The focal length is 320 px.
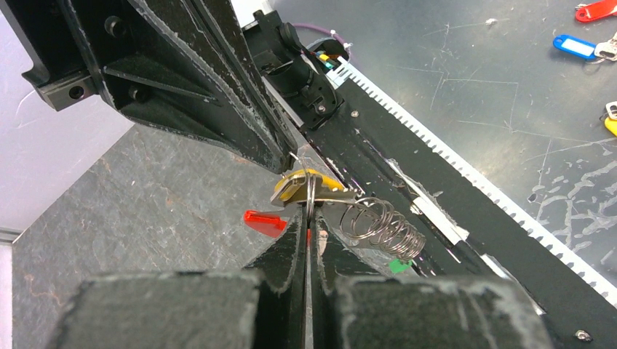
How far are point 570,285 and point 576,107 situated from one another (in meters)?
0.19

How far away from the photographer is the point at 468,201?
361mm

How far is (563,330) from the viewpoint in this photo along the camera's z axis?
0.29 meters

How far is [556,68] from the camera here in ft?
1.22

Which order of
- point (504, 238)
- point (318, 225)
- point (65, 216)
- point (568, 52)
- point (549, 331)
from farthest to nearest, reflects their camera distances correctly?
1. point (65, 216)
2. point (568, 52)
3. point (504, 238)
4. point (549, 331)
5. point (318, 225)

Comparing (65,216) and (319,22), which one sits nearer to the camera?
(319,22)

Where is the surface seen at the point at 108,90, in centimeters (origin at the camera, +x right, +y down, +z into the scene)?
(-8.5, -3.5, 12.9)

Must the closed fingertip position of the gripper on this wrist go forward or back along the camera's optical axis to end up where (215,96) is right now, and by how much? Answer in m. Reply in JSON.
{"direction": "back", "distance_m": 0.030}

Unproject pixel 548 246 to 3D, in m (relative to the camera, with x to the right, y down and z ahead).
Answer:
(0.239, 0.072, 0.316)

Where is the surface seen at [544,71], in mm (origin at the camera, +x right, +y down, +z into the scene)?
(280, -126, 377)

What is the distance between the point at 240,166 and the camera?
530 mm

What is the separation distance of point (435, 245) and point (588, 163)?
17.8 cm

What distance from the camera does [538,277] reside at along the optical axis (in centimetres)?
30.9

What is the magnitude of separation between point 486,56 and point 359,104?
17.9cm

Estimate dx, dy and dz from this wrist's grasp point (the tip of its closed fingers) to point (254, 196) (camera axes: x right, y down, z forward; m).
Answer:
(-0.091, 0.015, 0.346)

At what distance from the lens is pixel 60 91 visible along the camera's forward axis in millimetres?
126

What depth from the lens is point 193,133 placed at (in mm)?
137

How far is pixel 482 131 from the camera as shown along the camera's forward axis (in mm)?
383

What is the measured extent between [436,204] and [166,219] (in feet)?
1.48

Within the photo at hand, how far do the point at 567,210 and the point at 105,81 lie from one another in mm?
402

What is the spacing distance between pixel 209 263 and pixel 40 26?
0.42 metres

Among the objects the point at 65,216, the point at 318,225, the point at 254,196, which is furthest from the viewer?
the point at 65,216

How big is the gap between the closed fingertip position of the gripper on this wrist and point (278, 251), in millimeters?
56

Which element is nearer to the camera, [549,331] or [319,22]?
[549,331]

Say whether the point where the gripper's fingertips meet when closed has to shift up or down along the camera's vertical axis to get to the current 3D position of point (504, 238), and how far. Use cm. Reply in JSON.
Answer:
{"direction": "down", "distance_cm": 4.9}

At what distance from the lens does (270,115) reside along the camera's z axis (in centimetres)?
12.4

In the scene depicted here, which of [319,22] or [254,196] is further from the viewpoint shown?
[319,22]
